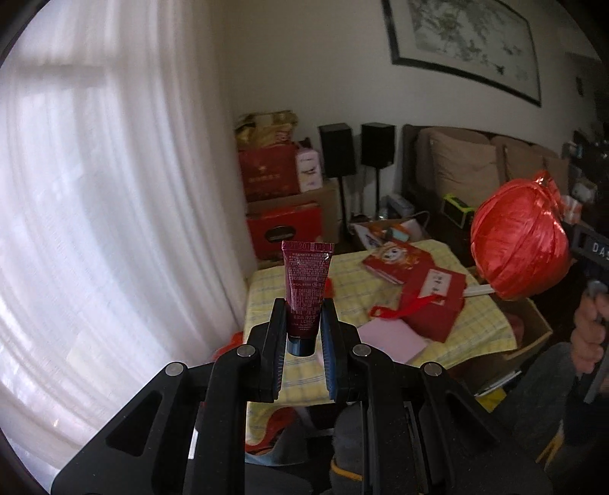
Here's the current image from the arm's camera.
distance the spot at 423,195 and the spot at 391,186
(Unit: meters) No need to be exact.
0.32 meters
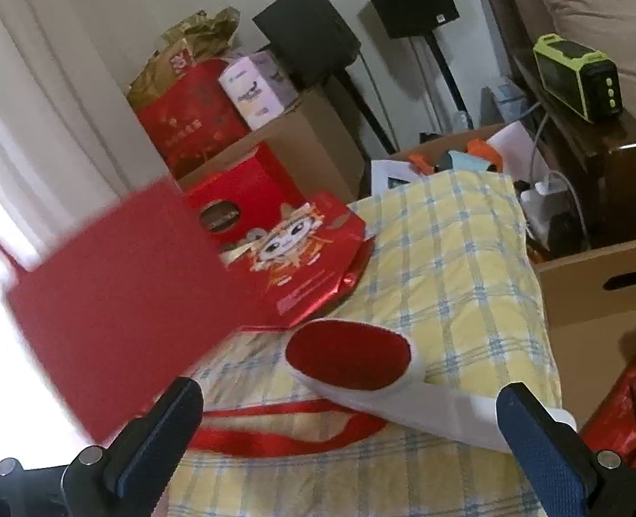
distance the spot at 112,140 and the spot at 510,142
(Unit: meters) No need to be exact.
0.86 meters
